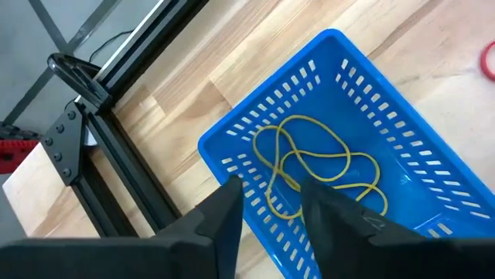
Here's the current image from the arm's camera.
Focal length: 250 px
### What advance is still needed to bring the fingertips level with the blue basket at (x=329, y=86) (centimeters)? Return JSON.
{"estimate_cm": 9.8}

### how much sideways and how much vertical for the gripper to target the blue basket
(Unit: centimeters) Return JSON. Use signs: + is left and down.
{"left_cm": -5.0, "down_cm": -3.0}

